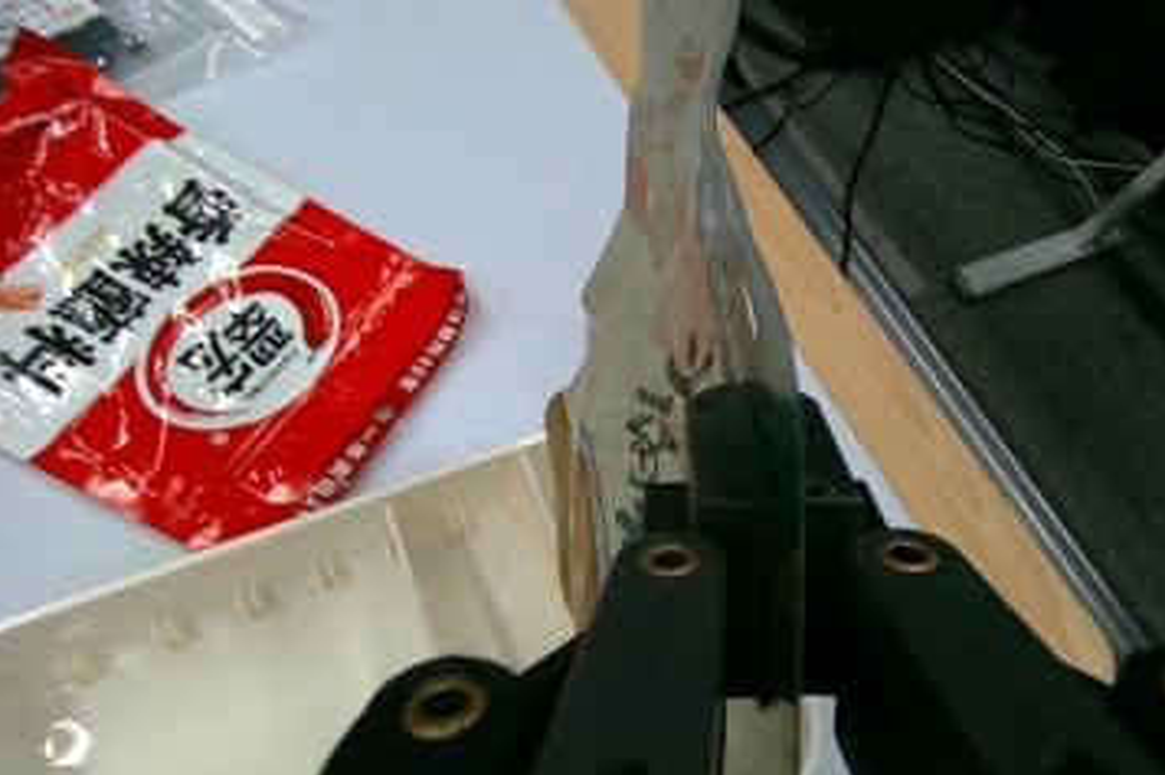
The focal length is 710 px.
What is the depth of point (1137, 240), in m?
1.66
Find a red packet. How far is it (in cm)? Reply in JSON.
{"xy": [227, 335], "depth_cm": 30.2}
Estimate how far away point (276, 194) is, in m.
0.33
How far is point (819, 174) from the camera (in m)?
1.48
